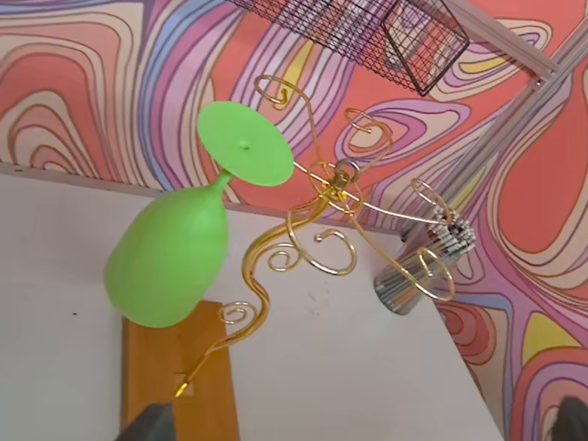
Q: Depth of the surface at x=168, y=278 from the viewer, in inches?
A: Its depth is about 16.1 in.
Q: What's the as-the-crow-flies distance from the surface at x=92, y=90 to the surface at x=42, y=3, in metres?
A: About 0.121 m.
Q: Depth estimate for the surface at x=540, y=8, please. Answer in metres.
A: Depth: 0.786 m.
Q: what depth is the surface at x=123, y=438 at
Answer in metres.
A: Estimated at 0.091 m.
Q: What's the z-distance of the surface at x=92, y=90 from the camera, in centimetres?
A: Around 68.0 cm.
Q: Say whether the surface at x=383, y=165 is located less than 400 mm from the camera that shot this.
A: no
